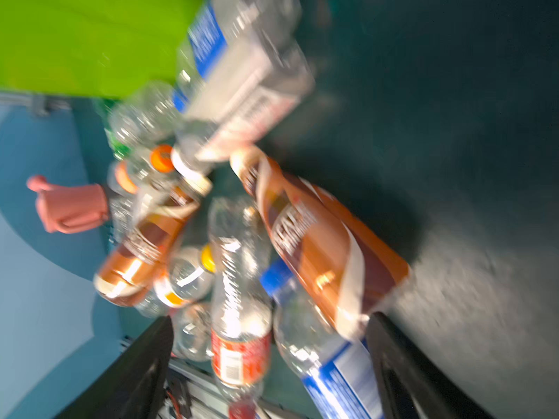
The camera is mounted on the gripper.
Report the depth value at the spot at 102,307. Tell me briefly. 67.7 centimetres or so.
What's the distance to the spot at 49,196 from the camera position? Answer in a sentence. The spot at 49,196 sits about 48.9 centimetres away.
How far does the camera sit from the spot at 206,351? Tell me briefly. Roughly 28.1 centimetres from the viewpoint.
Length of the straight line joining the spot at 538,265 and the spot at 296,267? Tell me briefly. Approximately 12.4 centimetres.
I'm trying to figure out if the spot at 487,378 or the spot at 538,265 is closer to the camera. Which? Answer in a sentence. Pretty sure it's the spot at 538,265.
